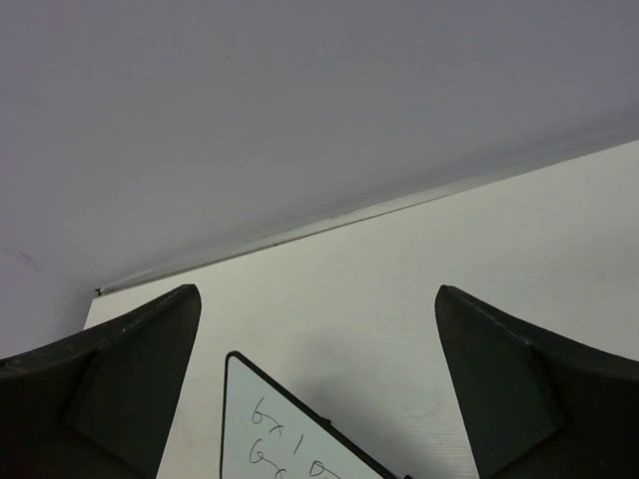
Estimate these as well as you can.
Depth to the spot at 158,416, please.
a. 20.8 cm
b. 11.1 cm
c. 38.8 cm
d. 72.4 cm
b
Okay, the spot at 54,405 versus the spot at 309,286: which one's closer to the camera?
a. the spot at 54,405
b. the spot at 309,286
a
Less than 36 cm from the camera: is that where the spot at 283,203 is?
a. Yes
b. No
b
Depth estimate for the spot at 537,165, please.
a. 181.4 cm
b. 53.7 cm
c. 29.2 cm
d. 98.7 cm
b
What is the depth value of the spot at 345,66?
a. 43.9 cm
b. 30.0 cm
a
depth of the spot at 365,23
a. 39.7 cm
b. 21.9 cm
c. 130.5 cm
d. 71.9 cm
a
